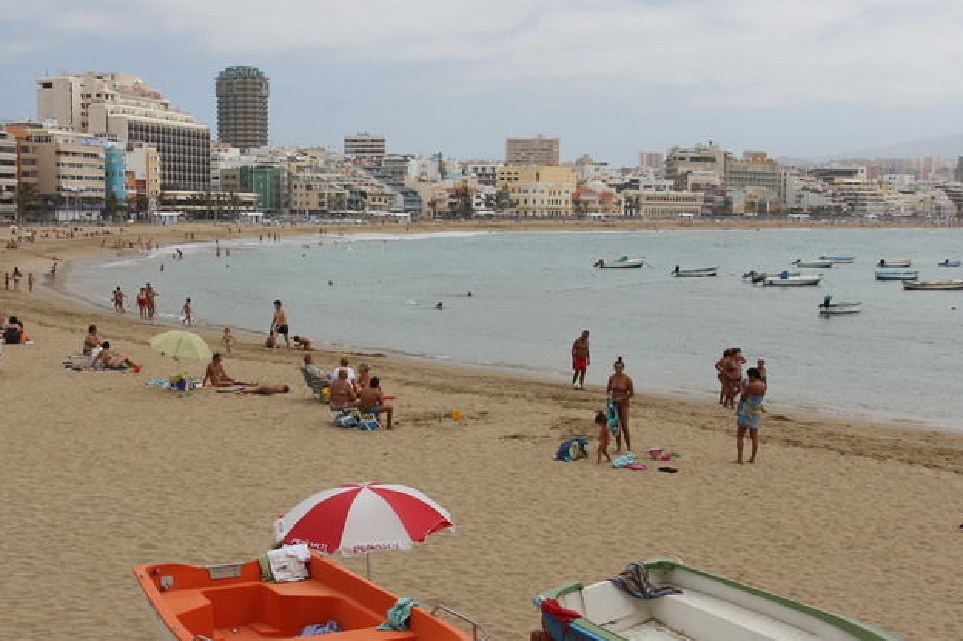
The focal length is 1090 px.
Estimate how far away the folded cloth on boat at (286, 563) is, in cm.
752.3
